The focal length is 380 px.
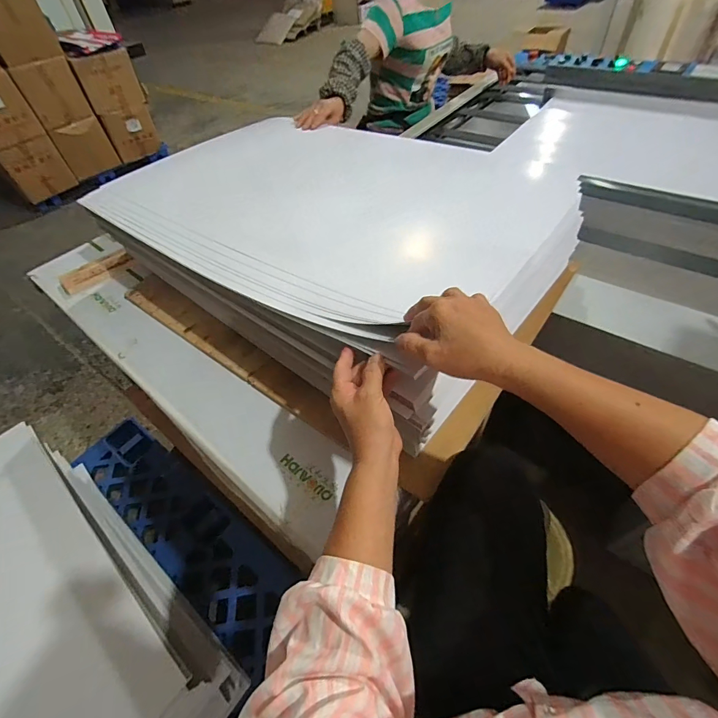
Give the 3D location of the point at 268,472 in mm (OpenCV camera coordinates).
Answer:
(-133, 166, 551)

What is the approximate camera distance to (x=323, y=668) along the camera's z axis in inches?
11.85

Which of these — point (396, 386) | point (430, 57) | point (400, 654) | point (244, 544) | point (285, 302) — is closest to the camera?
point (400, 654)

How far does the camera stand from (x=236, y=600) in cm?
104.4

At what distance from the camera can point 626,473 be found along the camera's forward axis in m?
0.312

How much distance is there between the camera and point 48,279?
882mm

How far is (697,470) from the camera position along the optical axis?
0.266 meters

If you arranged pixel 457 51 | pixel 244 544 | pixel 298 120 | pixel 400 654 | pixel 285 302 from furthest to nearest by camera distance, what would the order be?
pixel 457 51
pixel 244 544
pixel 298 120
pixel 285 302
pixel 400 654

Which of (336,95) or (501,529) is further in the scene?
(336,95)

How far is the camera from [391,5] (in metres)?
1.090

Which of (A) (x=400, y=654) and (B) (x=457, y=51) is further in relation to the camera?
(B) (x=457, y=51)

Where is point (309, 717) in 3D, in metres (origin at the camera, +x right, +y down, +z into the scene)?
(-0.036, 0.259, 0.273)

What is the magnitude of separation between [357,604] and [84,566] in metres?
0.785

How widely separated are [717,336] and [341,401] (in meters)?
0.654

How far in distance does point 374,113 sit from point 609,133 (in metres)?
0.880

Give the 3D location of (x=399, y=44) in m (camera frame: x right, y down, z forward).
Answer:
(0.125, -0.962, 1.155)

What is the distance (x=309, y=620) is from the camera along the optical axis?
33.5cm

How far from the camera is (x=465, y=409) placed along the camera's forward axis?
570 millimetres

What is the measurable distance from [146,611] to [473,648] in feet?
2.134

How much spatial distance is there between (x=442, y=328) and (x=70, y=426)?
1865 millimetres

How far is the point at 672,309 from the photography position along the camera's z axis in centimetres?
65.2

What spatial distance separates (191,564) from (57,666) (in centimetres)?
44.1

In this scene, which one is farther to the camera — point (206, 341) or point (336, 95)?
point (336, 95)
